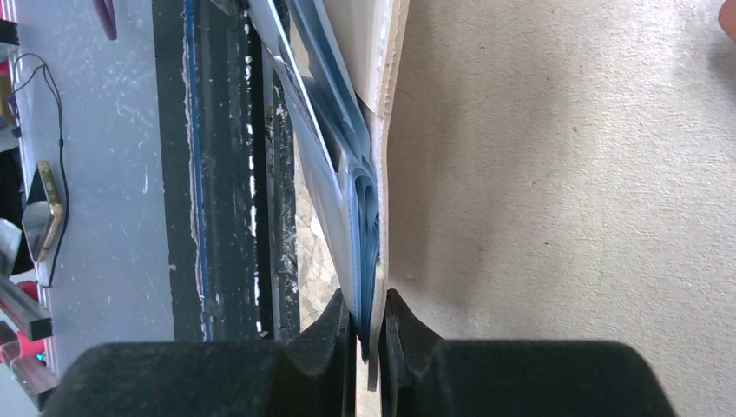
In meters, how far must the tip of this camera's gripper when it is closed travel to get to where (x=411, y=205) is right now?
0.040

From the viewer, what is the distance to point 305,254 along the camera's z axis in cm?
21.4

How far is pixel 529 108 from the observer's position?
0.133 metres

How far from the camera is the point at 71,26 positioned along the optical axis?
380 millimetres

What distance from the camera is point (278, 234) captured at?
233 mm

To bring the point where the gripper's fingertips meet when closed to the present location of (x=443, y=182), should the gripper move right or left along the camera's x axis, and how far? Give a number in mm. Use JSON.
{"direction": "right", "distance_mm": 30}

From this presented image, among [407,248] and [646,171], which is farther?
[407,248]

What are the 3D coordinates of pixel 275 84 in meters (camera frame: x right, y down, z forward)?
(-0.059, -0.076, 0.222)

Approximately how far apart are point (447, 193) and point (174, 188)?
0.737 ft

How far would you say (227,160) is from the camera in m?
0.243

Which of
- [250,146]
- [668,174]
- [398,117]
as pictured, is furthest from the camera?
[250,146]

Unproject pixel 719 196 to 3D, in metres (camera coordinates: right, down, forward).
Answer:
(0.097, -0.005, 0.105)

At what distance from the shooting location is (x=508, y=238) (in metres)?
0.143

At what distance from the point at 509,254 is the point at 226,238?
187 mm

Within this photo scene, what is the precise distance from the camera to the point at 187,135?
0.867 ft

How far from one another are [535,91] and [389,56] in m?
0.072

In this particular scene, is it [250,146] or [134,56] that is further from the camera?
[134,56]

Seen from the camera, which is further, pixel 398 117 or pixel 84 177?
pixel 84 177

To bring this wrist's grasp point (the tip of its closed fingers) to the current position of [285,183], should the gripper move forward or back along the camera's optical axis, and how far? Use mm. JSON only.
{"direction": "forward", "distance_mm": 75}

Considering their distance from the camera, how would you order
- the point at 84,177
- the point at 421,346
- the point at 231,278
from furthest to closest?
the point at 84,177 > the point at 231,278 > the point at 421,346

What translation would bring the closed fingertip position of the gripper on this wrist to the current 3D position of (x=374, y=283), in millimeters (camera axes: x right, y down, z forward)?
(2, -7, -44)

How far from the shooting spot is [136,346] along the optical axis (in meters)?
0.034

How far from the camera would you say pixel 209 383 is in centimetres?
3.1

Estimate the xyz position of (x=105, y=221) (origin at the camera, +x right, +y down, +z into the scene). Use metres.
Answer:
(-0.275, 0.008, 0.381)

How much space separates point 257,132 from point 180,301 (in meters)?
0.161

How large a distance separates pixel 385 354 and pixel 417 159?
8.9 cm

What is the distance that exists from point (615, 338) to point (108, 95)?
417 millimetres
